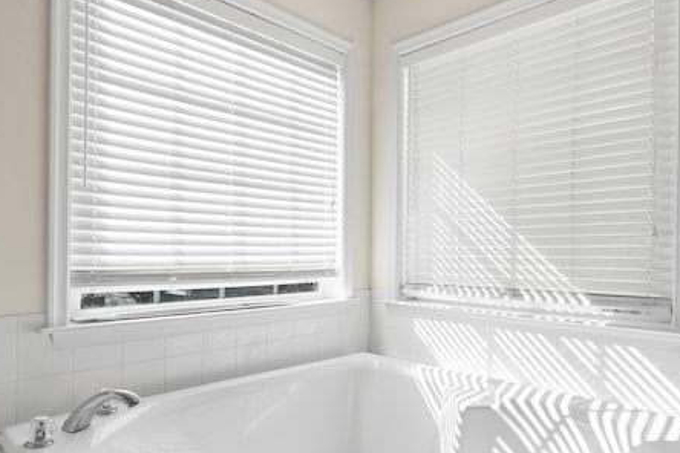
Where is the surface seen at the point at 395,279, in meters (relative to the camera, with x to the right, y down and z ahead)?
(0.28, 0.27, 2.49)

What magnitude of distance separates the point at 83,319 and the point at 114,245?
0.26 metres

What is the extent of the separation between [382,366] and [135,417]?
101cm

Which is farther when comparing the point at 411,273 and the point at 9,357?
the point at 411,273

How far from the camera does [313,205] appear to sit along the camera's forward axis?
2410 mm

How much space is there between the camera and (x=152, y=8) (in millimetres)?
1896

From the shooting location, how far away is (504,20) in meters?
2.11

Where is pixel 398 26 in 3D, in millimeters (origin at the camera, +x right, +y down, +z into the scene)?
(300, -991, 2558)

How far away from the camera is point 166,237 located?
1893mm

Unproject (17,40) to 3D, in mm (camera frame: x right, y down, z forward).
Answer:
(-942, -542, 1580)

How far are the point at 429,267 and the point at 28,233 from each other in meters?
1.60

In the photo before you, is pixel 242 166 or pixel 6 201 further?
pixel 242 166

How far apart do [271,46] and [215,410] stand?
152 cm

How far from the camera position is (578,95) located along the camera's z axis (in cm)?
188

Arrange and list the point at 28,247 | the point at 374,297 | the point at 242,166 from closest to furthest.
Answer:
the point at 28,247 → the point at 242,166 → the point at 374,297

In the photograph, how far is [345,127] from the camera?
2551 millimetres

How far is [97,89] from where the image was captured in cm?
174

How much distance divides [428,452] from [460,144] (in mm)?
1318

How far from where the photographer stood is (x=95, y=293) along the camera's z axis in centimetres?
176

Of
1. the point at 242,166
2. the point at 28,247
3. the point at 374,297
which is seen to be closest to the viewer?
the point at 28,247

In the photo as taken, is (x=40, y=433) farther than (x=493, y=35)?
No

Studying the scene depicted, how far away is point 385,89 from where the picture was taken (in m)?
2.60

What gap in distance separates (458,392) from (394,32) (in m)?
1.77
